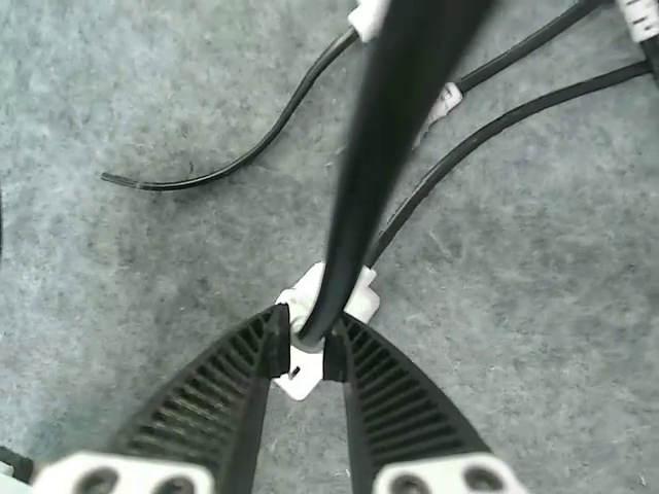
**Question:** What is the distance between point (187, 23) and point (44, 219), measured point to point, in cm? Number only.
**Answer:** 10.7

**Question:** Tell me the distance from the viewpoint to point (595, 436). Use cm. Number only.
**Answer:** 17.9

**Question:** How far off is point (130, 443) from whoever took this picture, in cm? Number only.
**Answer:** 8.1

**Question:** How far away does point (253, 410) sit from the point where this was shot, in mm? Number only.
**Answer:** 95

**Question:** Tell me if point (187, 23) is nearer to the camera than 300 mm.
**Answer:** yep

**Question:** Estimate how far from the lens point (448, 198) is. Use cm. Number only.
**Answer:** 18.4

